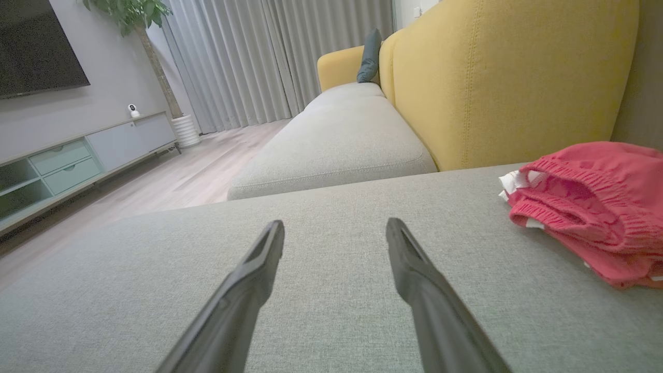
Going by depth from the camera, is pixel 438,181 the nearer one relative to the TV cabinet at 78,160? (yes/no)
yes
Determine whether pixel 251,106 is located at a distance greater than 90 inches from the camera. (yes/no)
yes
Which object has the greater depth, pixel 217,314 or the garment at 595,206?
garment at 595,206
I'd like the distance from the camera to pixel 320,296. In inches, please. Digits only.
8.9
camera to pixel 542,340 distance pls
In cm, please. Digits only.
16.2
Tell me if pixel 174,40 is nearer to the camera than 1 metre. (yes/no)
no
